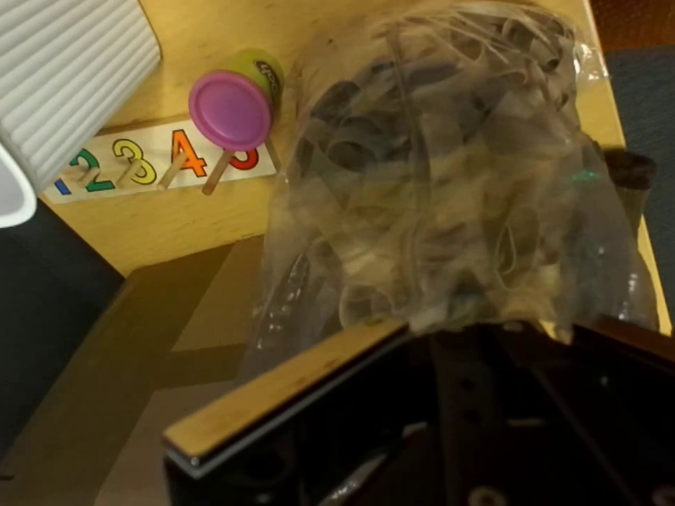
Input: what depth is the numbered strip at [123, 169] at
Roughly is fine. Say it as you would aloud.
Output: forty-two centimetres
Input: Distance of point [155, 202] relative to the numbered strip at [123, 169]? Roughly is fine. Say it as you would aloud.
Output: four centimetres
Input: What's the z-distance of point [605, 83] from the camera? Roughly is fine. Say it as you would aloud.
Output: thirty-one centimetres
Input: Measure point [164, 203] to point [223, 30], straight line. Roughly is fine. Say it as you would aloud.
Output: seventeen centimetres
